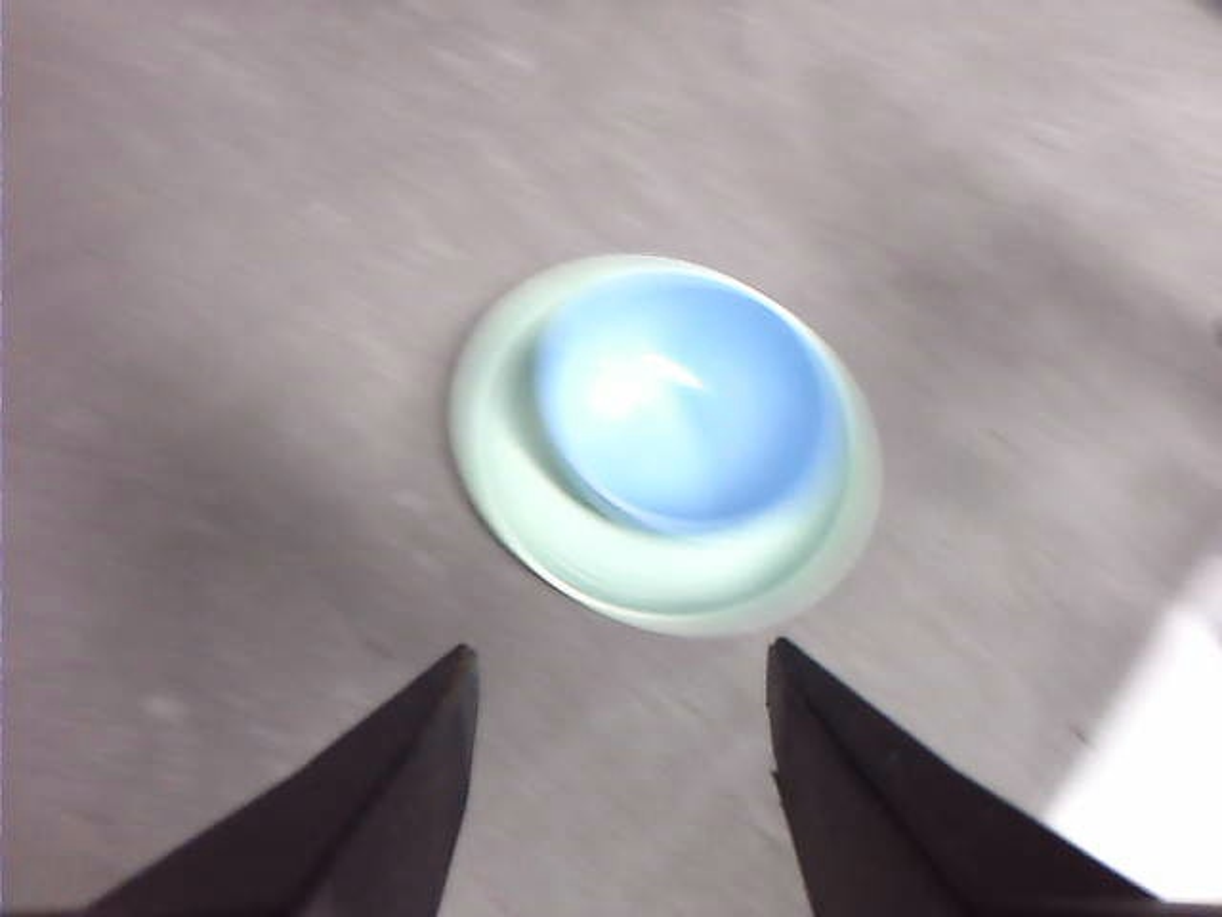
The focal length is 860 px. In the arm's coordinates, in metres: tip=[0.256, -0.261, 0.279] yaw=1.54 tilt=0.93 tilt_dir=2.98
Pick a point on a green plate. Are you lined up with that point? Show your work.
Green plate: at (736, 581)
Going straight down, the gripper lands at: (515, 881)
Error right in the image: about 0.096 m
Error up in the image: about 0.130 m
Image right, in the arm's axes = (cos(yaw), sin(yaw)) = (cos(1.54), sin(1.54)) = (0.031, 1.000)
Image up, in the arm's axes = (-sin(yaw), cos(yaw)) = (-1.000, 0.031)
Move = error right * image right + error up * image up = 0.096 * (0.031, 1.000) + 0.130 * (-1.000, 0.031) = (-0.127, 0.100) m
New position = tip + move = (0.256, -0.261) + (-0.127, 0.100) = (0.129, -0.161) m
Distance to move = sqrt((-0.127)^2 + 0.100^2) = 0.162 m
Lined up (within 0.02 m)? 0.162 >= 0.02, so no
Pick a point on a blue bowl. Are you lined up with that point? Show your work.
Blue bowl: at (690, 405)
Going straight down, the gripper lands at: (515, 881)
Error right in the image: about 0.074 m
Error up in the image: about 0.222 m
Image right, in the arm's axes = (cos(yaw), sin(yaw)) = (cos(1.54), sin(1.54)) = (0.031, 1.000)
Image up, in the arm's axes = (-sin(yaw), cos(yaw)) = (-1.000, 0.031)
Move = error right * image right + error up * image up = 0.074 * (0.031, 1.000) + 0.222 * (-1.000, 0.031) = (-0.220, 0.081) m
New position = tip + move = (0.256, -0.261) + (-0.220, 0.081) = (0.036, -0.180) m
Distance to move = sqrt((-0.220)^2 + 0.081^2) = 0.234 m
Lined up (within 0.02 m)? 0.234 >= 0.02, so no
